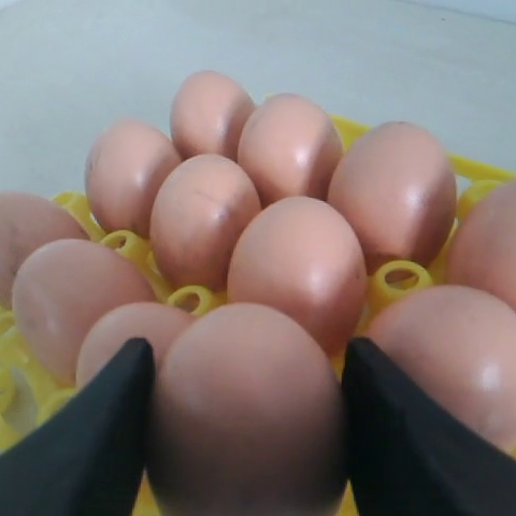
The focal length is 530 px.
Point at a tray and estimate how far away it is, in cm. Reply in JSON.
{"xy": [400, 282], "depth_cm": 16.9}
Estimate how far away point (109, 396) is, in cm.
9.1
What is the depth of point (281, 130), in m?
0.209
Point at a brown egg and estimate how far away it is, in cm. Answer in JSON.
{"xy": [246, 409], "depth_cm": 9.1}
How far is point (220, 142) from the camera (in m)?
0.235
